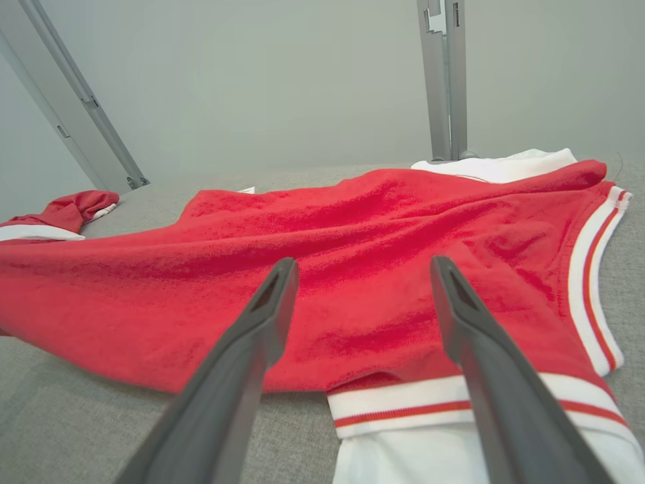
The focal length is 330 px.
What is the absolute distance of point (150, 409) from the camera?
205mm

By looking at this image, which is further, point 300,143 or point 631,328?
point 300,143

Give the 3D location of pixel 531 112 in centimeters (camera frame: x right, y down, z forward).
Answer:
(35.3, -21.9, 52.3)

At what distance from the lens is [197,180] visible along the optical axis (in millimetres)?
524

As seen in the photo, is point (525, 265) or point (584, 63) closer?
point (525, 265)

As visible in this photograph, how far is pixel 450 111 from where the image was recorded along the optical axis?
58.3 centimetres

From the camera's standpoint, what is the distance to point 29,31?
2.729 ft

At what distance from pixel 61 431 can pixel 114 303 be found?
0.08m

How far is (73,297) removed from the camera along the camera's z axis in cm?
23.2

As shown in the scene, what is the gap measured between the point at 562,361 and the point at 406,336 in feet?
0.24

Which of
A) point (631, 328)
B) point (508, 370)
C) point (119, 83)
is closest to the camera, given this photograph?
point (508, 370)

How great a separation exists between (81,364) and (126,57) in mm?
843

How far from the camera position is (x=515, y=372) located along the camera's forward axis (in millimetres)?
65

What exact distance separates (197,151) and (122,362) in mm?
794

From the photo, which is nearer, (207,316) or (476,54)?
(207,316)

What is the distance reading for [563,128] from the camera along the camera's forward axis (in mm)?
516

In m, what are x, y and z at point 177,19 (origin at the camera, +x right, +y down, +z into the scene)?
(-0.298, -0.456, 0.688)

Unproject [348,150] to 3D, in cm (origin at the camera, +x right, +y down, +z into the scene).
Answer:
(5.7, -19.9, 71.4)

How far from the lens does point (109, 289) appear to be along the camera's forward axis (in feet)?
0.77

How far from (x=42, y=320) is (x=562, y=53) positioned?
67.8cm

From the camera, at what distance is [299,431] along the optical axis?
0.17m

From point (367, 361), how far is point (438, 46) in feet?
1.81

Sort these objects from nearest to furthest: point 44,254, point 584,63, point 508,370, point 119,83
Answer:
point 508,370 < point 44,254 < point 584,63 < point 119,83
